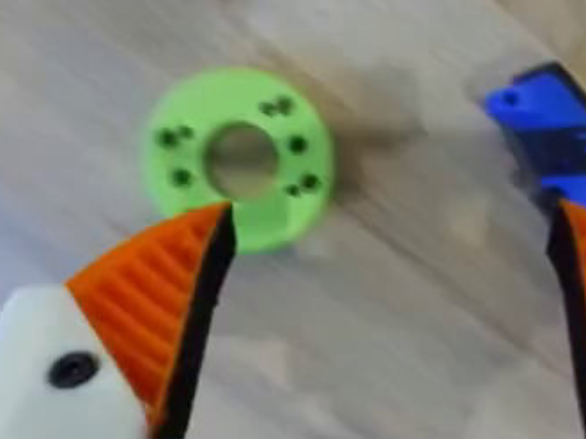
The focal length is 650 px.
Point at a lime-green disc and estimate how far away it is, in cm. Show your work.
Position in the image: (227, 98)
Opposite edges: (151, 115), (329, 195)
Apparent size = √((329 − 151)² + (195 − 115)²) = 195 px
Actual size ≈ 9.1 cm
Distance = focal length × actual size ÷ apparent size = 650 × 9.1 ÷ 195 = 30.3 cm
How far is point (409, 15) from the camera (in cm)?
33.2
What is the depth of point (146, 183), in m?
0.32
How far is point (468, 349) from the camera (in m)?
0.35
